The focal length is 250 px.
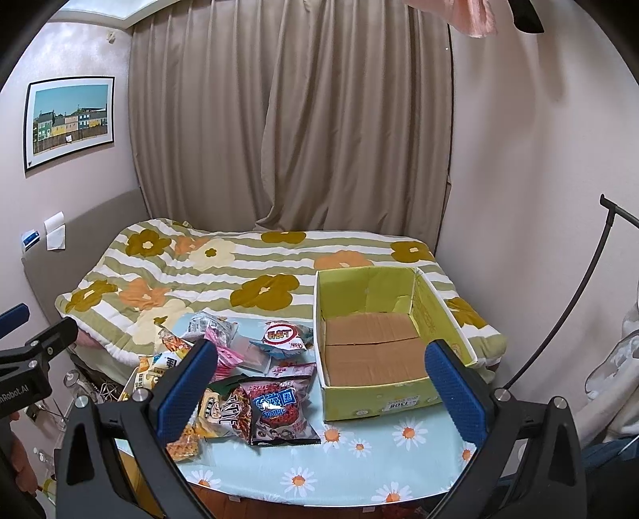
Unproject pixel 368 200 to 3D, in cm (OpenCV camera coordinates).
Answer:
(31.1, -46.2, 150.0)

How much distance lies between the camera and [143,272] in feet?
3.32

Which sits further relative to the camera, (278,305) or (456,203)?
(456,203)

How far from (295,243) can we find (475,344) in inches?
41.35

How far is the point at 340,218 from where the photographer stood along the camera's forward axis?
1.60 metres

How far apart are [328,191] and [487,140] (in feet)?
3.37

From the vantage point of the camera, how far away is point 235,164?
1.43 metres

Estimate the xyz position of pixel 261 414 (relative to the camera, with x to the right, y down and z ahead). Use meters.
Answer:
(-0.087, 0.215, 0.319)

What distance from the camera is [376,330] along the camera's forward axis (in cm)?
56.2

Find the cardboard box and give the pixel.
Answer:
[376,351]

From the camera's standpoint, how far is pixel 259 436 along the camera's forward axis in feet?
1.04

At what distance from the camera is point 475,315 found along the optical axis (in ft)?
2.48

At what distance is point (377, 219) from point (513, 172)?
99.6 cm

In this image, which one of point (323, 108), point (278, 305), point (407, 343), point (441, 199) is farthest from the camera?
point (441, 199)

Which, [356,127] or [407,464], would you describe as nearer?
[407,464]

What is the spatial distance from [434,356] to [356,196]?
1518 millimetres

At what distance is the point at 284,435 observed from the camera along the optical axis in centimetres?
32.1

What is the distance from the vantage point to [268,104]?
1219 millimetres
